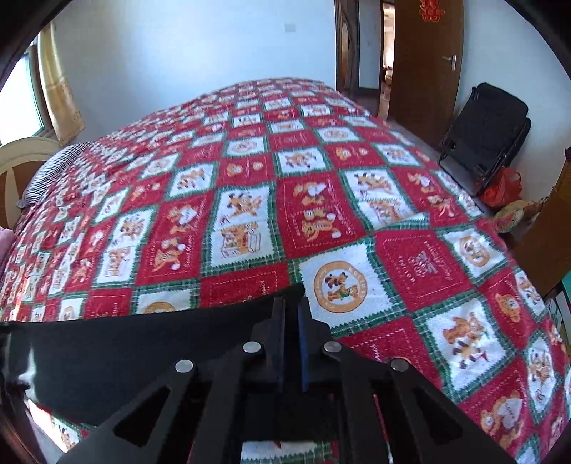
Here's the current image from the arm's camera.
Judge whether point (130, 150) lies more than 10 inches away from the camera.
Yes
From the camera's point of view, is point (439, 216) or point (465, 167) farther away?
point (465, 167)
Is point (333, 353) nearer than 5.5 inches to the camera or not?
Yes
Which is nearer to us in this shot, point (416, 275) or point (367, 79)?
point (416, 275)
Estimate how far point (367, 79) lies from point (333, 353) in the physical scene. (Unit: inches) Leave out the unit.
160.5
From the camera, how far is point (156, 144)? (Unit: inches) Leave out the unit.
20.0
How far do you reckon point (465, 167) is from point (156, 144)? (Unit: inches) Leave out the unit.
79.1
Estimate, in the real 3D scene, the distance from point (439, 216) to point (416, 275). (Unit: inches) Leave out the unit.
4.7
